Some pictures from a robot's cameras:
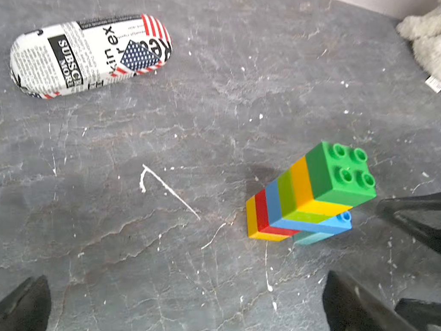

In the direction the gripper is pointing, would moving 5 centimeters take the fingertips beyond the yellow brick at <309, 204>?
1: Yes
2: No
2
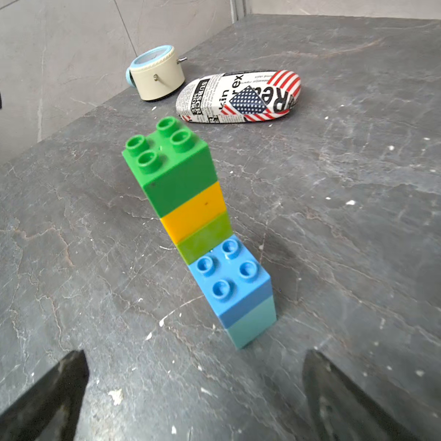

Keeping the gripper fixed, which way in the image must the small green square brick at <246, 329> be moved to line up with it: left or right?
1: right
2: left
2
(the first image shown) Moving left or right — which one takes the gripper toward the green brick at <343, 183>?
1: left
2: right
2
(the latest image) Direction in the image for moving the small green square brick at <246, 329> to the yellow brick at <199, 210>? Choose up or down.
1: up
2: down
1
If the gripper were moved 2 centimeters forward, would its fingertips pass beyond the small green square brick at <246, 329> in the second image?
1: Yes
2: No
2
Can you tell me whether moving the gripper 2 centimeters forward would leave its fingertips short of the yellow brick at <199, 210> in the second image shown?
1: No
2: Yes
2
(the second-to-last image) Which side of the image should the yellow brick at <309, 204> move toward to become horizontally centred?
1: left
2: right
1
